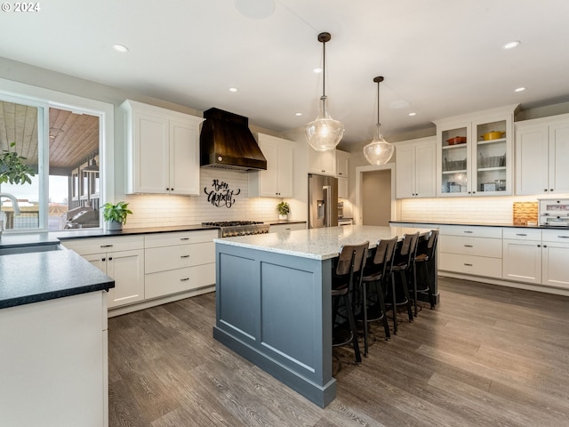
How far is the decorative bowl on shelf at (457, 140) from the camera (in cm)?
491.0
